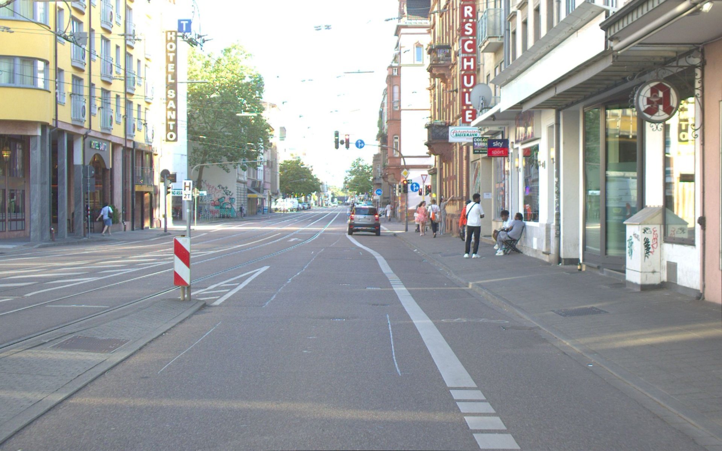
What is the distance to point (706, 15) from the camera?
13.9 meters

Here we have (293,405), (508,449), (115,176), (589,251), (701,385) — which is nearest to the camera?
(508,449)

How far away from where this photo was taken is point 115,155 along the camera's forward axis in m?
69.1

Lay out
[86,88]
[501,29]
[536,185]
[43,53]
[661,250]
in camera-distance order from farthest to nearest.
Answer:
[86,88]
[43,53]
[501,29]
[536,185]
[661,250]

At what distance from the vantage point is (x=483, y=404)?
9822 millimetres

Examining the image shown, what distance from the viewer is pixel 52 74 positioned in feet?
176

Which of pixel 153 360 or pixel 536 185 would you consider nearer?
pixel 153 360

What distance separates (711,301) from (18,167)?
153 feet

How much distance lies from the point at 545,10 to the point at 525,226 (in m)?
5.98

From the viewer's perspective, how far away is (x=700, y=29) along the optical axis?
16.2m

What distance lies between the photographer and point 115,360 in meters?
12.1

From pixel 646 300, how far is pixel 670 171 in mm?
2854

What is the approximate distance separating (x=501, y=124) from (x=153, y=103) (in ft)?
141

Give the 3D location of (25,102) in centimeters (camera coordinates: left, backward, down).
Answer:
(1355, -5236, -477)

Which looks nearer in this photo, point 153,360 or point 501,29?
point 153,360

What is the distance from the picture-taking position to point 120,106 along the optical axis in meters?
69.4

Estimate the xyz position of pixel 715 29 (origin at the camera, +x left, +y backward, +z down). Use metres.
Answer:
(-4.53, -16.37, -2.41)

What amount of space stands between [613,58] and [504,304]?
4428 mm

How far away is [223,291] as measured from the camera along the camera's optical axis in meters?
22.9

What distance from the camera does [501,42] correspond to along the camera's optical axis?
42249mm

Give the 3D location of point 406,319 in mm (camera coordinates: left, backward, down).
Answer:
(-640, -17161, 1309)

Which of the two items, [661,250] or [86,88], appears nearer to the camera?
[661,250]

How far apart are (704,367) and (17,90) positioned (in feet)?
145
